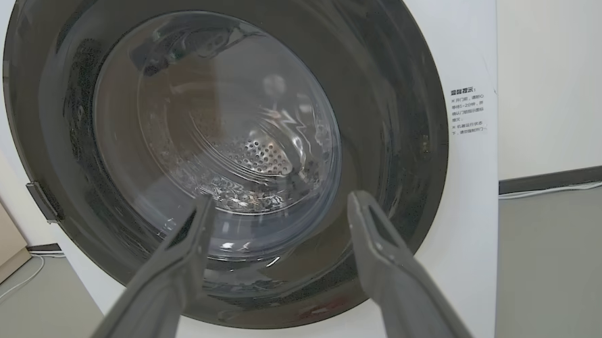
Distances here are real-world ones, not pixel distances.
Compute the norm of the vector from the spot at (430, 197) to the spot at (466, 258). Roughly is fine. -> roughly 12 cm
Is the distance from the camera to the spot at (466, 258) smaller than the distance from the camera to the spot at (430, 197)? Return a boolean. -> false
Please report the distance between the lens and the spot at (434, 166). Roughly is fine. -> roughly 31 cm
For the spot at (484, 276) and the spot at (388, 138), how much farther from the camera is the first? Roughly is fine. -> roughly 11 cm
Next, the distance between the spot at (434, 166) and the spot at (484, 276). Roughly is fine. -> roughly 19 cm
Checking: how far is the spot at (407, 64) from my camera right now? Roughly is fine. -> roughly 27 cm
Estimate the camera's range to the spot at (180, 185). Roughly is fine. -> roughly 44 cm
